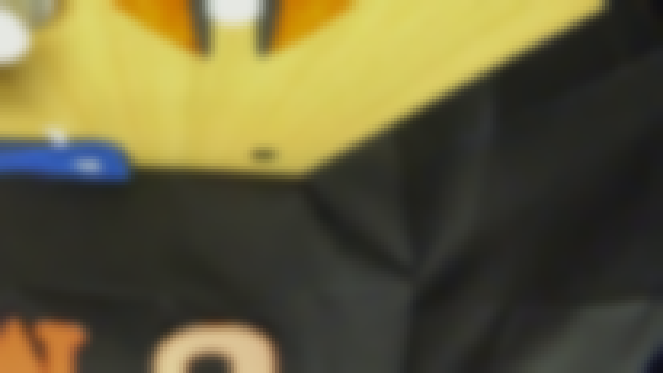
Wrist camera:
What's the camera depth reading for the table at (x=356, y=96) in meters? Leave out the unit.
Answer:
0.421
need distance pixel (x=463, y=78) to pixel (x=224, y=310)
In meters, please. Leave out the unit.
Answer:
0.657
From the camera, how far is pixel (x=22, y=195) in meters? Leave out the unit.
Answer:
0.449
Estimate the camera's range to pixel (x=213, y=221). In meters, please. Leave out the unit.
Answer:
0.664
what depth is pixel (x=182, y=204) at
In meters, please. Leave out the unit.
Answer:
0.643
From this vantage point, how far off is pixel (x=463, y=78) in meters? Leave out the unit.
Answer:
0.368
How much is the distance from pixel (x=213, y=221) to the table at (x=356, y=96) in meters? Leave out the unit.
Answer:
0.449
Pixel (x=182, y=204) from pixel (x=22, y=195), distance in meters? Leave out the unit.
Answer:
0.399
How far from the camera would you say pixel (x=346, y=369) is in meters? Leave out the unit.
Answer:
0.661
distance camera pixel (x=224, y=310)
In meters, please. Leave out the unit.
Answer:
0.609
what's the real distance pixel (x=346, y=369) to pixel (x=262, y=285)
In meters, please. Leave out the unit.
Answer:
0.332
